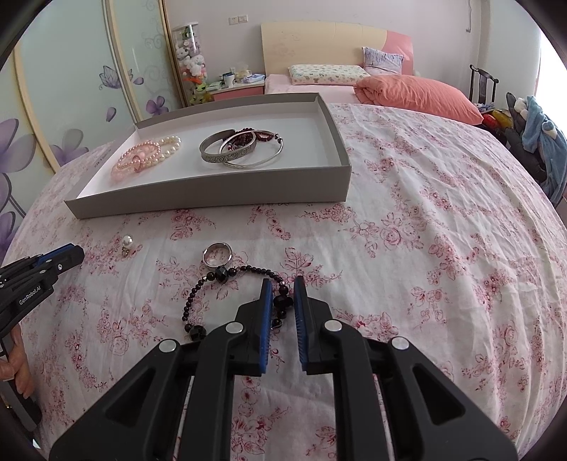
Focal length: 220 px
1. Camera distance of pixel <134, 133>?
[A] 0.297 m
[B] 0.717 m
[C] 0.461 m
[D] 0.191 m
A
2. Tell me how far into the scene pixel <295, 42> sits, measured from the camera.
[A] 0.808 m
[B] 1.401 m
B
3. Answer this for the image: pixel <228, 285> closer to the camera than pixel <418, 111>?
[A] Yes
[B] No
A
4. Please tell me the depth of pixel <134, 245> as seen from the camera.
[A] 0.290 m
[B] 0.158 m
B
